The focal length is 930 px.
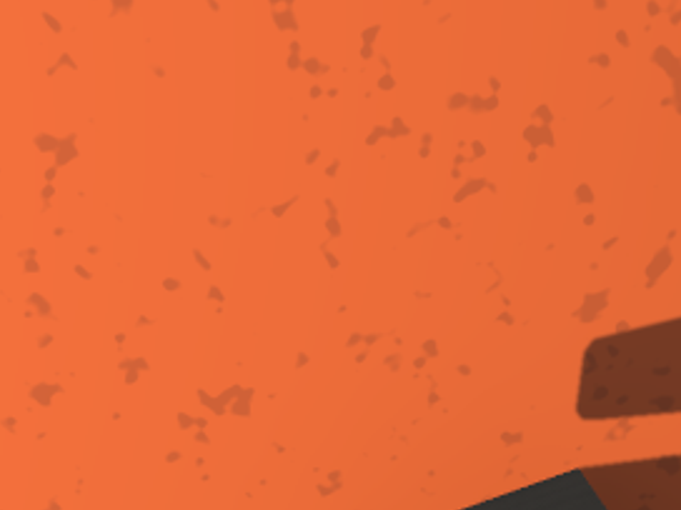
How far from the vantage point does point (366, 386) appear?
162 millimetres

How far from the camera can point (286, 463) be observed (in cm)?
16.6

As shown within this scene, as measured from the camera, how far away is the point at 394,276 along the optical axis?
156mm

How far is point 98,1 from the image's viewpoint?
0.133 m

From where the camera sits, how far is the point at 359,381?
0.162 m

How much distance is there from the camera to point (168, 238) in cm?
14.7

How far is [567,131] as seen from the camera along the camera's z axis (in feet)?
0.497
